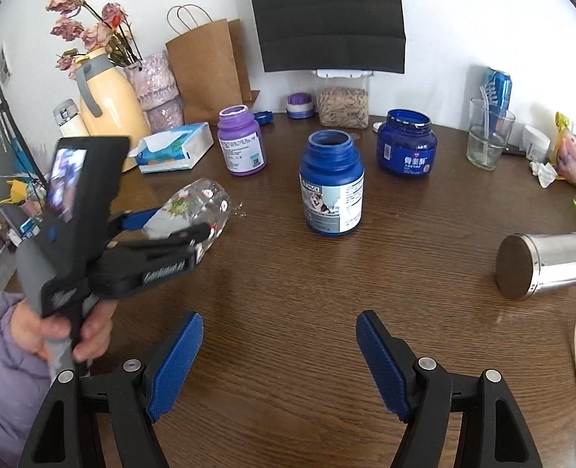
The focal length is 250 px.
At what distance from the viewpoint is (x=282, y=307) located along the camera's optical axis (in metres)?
0.22

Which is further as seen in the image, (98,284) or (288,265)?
(288,265)

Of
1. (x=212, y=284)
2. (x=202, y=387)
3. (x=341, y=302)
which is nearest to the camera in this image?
(x=202, y=387)

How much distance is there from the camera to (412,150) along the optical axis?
28.5 cm

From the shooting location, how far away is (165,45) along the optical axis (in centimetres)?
45.6

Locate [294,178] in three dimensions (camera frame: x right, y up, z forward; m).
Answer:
(0.009, 0.078, 0.354)

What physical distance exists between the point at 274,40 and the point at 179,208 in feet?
1.12

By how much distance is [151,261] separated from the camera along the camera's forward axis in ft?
0.50

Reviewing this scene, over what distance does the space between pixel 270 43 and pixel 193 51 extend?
8.78 inches

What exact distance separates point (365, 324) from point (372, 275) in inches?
5.33

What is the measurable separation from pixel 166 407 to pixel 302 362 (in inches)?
5.34

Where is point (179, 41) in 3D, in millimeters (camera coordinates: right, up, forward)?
(-251, 462, 434)

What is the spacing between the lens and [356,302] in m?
0.21

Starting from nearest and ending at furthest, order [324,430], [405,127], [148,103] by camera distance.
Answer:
[324,430] < [405,127] < [148,103]

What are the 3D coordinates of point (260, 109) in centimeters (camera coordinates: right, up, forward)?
(-6.7, 31.3, 58.0)

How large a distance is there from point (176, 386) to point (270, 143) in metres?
0.43

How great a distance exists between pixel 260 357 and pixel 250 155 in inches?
10.70

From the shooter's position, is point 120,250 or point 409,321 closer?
point 120,250

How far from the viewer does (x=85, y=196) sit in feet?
0.33

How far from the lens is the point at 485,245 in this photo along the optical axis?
0.747ft

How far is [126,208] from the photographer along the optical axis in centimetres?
38.0

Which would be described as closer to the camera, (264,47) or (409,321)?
(409,321)

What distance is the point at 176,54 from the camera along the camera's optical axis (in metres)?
0.47
